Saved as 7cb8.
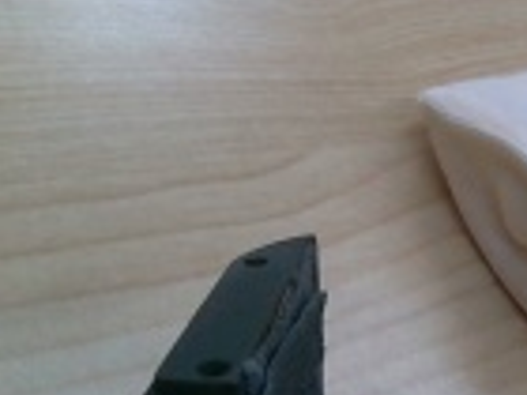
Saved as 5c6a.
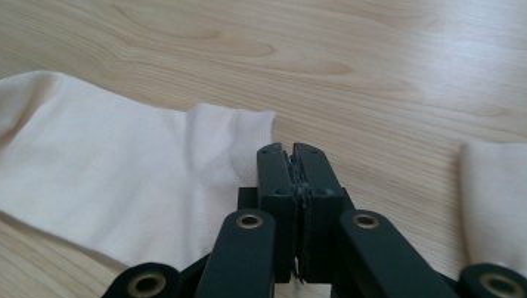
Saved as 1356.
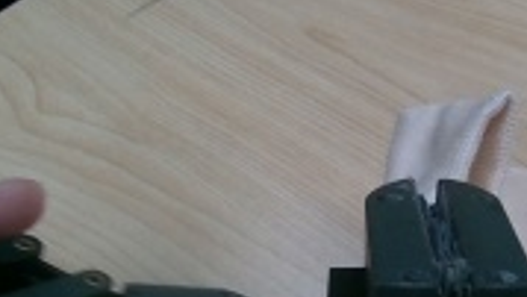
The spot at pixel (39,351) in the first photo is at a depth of 0.129 meters.
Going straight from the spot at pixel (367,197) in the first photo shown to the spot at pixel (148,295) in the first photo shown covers 0.046 meters.
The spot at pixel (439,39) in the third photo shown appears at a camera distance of 0.278 meters.
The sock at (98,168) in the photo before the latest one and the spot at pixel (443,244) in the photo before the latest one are 0.165 meters apart.
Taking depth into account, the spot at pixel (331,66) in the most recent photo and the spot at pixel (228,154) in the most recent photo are 0.061 meters apart.
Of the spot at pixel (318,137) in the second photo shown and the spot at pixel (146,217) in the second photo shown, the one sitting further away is the spot at pixel (318,137) in the second photo shown.
